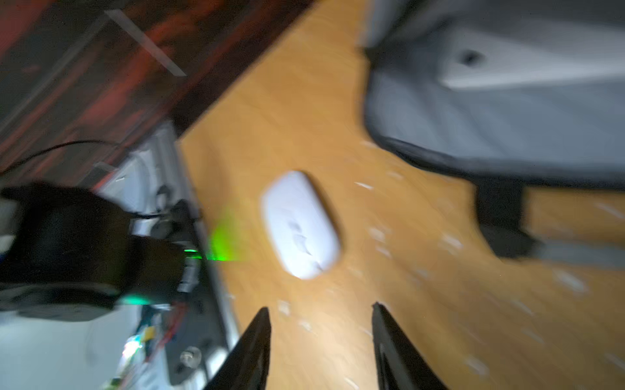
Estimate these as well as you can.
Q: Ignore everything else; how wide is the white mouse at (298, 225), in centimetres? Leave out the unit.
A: 6.4
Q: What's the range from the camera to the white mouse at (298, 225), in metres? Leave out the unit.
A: 0.212
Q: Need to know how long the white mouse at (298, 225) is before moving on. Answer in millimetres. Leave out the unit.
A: 111
